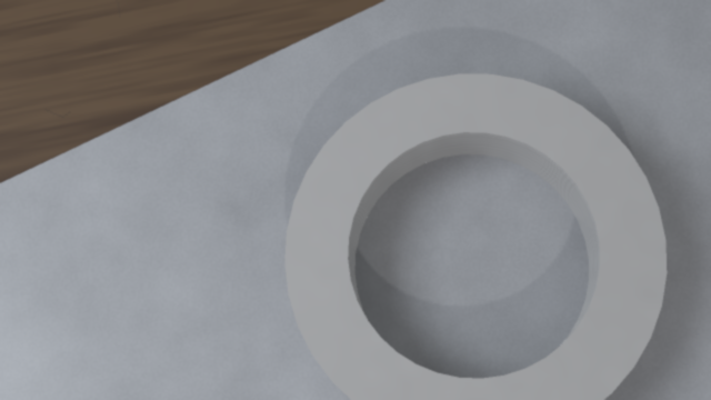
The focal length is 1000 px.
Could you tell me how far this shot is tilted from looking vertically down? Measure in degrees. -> 15
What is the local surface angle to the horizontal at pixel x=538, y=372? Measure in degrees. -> 0
